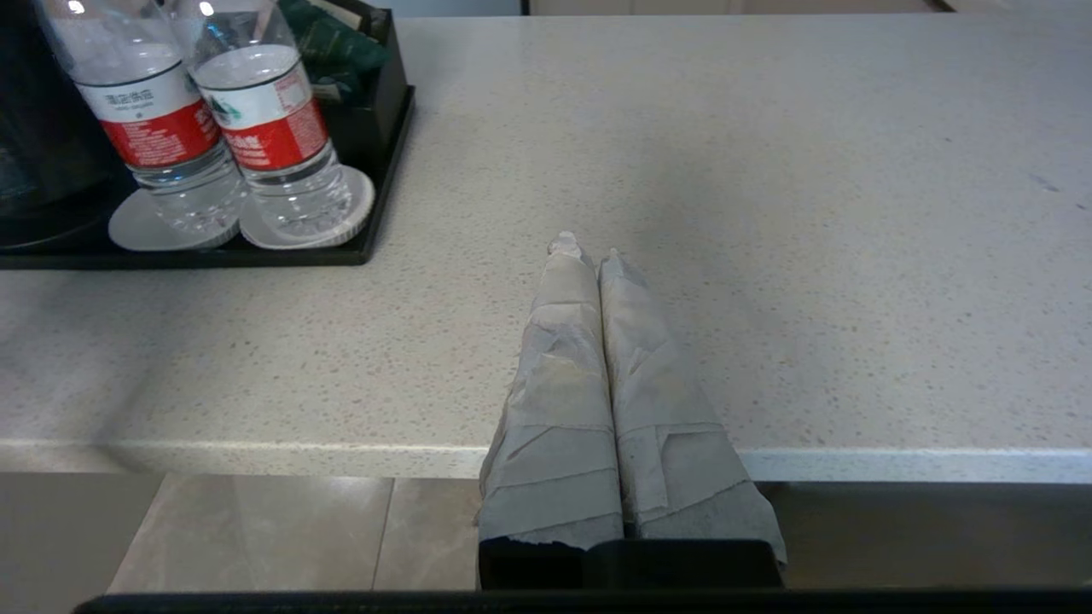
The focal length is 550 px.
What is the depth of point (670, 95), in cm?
49.7
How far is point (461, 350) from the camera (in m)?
0.311
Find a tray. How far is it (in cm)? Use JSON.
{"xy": [96, 254], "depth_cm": 36.5}
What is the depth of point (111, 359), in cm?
30.4
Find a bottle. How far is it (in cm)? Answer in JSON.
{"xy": [233, 32], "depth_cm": 29.6}
